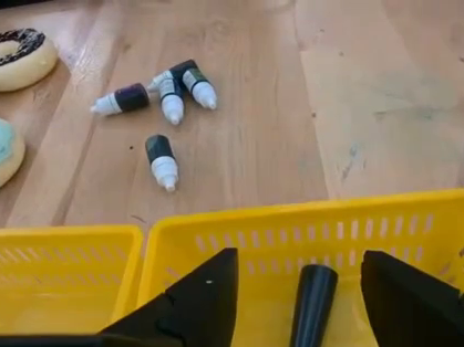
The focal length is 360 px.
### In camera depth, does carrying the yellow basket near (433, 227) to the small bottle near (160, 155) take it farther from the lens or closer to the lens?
farther

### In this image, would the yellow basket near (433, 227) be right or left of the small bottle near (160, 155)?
right

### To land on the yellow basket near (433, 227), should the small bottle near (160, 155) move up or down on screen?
down

